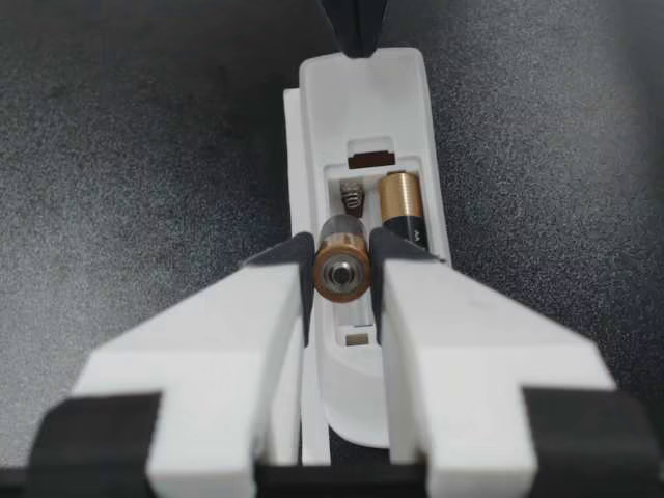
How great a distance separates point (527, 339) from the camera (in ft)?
0.229

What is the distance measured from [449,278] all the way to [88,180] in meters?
0.194

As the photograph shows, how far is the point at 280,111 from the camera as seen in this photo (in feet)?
0.842

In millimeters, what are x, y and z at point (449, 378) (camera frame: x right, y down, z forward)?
(12, 12, 64)

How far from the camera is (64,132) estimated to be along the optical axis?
260 millimetres

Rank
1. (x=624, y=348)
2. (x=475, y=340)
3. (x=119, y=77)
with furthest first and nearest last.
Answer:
(x=119, y=77) → (x=624, y=348) → (x=475, y=340)

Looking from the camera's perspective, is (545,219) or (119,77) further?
(119,77)

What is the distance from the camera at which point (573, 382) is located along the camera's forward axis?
0.063 m

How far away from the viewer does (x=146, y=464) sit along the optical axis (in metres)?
0.056

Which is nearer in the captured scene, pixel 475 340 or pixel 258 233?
pixel 475 340

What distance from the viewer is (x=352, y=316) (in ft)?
0.666

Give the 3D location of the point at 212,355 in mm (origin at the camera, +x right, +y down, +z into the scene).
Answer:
(-12, 10, 68)

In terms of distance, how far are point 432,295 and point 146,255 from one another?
17.1cm

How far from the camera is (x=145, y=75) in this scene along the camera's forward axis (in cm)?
26.8

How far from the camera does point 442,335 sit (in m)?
0.071

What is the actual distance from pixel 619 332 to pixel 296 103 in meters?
0.142

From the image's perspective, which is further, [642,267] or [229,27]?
[229,27]

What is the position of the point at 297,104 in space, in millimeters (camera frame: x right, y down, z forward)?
(-12, -59, 254)

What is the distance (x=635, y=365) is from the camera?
0.209 meters

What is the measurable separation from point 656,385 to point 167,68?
0.214 metres

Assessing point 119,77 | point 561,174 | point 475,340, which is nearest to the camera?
point 475,340

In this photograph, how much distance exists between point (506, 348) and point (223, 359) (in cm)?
2.9

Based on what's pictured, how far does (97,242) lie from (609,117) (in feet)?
0.636
